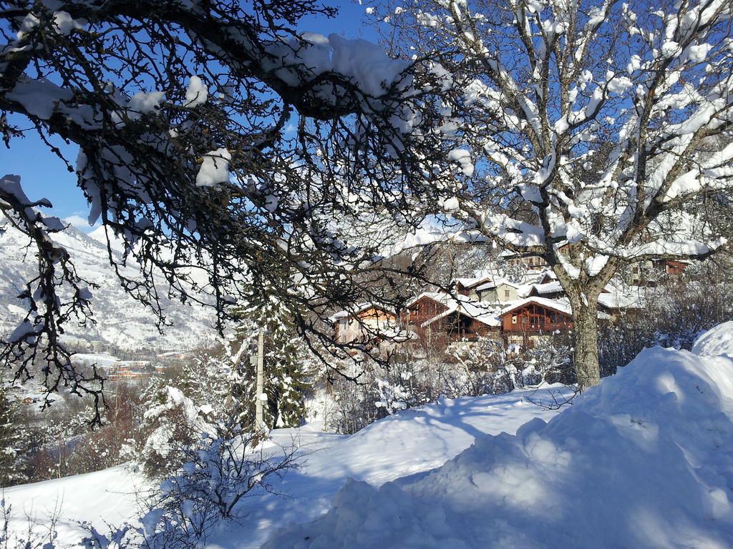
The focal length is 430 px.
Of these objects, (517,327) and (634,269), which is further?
(517,327)

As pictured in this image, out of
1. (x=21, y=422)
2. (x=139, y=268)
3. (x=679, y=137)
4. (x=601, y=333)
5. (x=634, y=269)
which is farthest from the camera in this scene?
(x=21, y=422)

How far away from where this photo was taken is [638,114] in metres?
7.38

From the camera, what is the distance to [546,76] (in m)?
7.86

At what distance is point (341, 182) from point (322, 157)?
280mm

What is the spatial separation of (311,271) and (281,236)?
0.38 m

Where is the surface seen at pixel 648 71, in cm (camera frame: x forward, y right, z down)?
(679, 442, -319)

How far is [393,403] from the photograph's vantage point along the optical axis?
18438 millimetres

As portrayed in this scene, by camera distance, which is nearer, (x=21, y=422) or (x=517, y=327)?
(x=517, y=327)

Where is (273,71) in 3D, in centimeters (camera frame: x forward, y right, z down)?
(275, -59, -129)

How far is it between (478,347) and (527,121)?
1561 centimetres

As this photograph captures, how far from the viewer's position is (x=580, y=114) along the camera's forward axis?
23.4ft

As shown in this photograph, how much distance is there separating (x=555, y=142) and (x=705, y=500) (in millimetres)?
6350

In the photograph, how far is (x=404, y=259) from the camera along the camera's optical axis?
10016 millimetres

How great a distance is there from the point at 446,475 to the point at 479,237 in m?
5.68

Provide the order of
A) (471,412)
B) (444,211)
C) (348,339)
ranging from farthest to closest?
(348,339), (471,412), (444,211)

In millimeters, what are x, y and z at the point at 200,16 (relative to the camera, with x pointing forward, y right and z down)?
(2670, -1025, -1593)

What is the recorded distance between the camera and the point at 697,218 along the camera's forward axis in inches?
299

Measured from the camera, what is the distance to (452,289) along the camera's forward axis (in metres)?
3.38

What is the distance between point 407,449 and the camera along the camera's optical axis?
8875 millimetres

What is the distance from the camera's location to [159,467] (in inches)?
549

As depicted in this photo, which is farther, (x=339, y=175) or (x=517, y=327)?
(x=517, y=327)

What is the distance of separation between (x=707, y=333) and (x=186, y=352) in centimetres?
2925
